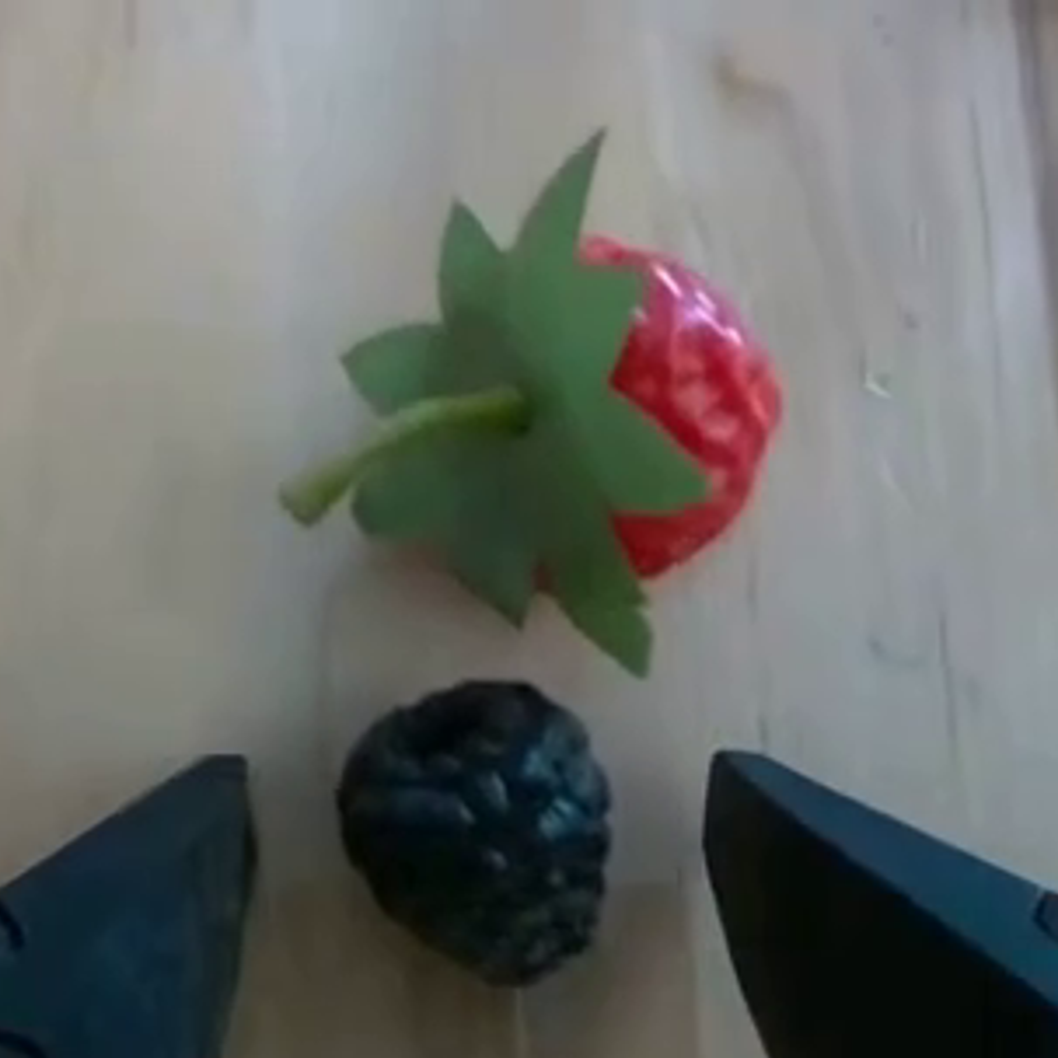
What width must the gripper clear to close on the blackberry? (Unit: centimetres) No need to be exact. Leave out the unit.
2
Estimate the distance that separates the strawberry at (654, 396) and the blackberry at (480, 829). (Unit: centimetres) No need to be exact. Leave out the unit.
4
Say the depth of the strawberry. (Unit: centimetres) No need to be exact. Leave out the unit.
9
